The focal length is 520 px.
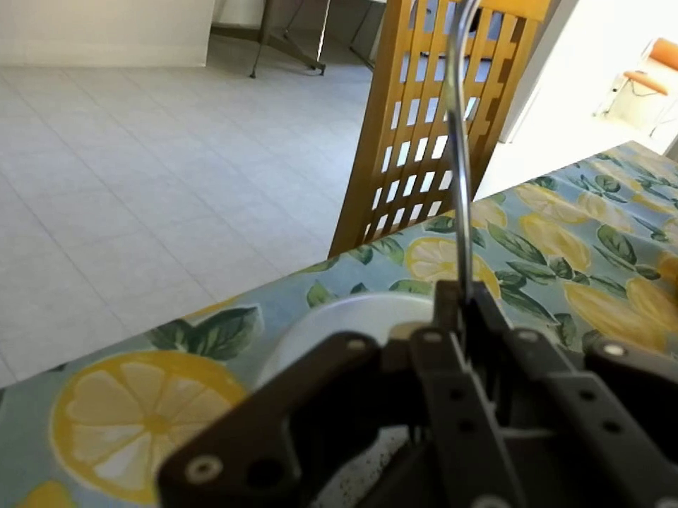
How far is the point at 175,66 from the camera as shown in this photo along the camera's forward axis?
8.091 ft

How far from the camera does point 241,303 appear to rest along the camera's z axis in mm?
288

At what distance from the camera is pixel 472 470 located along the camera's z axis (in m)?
0.074

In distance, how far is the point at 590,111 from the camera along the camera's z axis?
165.23 inches

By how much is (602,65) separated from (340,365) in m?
4.390

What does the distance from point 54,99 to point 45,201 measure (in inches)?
24.53

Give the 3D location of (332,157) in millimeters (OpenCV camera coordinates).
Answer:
(-24, -412, 2214)

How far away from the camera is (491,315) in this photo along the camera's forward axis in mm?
141

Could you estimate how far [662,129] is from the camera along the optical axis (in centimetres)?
416.0

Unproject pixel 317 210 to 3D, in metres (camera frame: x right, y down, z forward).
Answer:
(-0.075, -0.154, 1.839)

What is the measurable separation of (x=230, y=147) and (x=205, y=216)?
49.4 cm

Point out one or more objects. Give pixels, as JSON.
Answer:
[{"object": "white bowl", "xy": [352, 310]}, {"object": "wooden chair", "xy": [436, 105]}]

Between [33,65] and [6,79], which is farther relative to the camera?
[33,65]

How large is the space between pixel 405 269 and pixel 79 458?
22.7cm

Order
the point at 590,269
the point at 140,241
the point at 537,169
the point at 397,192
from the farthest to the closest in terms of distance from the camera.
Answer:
the point at 537,169 → the point at 140,241 → the point at 397,192 → the point at 590,269

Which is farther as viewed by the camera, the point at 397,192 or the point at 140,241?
the point at 140,241

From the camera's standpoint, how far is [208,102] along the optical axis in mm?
2268

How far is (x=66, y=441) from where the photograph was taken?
203 mm
